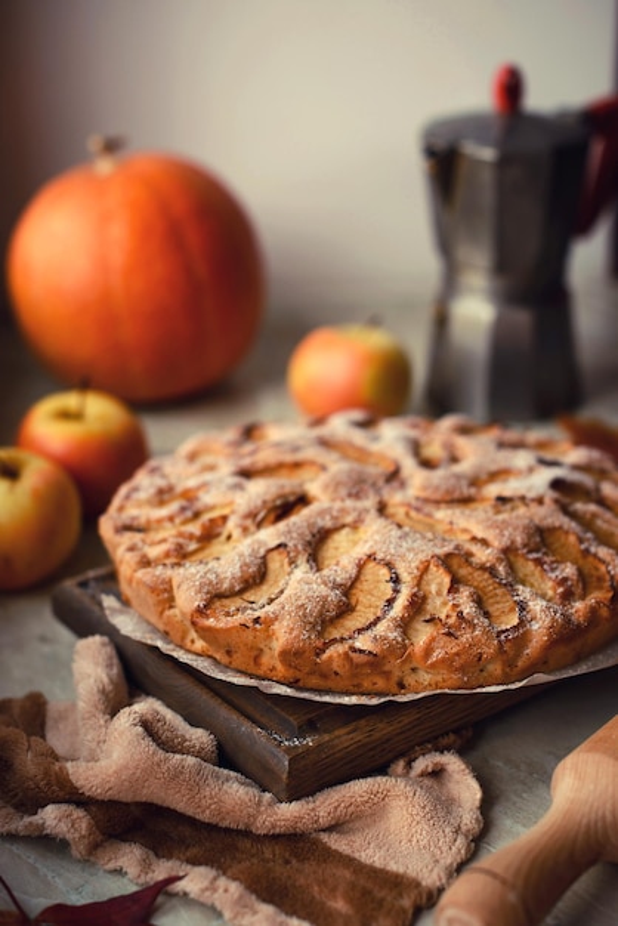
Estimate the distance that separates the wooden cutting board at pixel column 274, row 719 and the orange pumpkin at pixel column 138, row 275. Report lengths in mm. 398
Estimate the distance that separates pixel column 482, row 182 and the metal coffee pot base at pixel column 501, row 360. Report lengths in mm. 119
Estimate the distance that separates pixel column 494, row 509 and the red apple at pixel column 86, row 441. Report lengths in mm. 252
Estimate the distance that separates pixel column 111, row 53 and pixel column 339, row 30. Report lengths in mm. 159
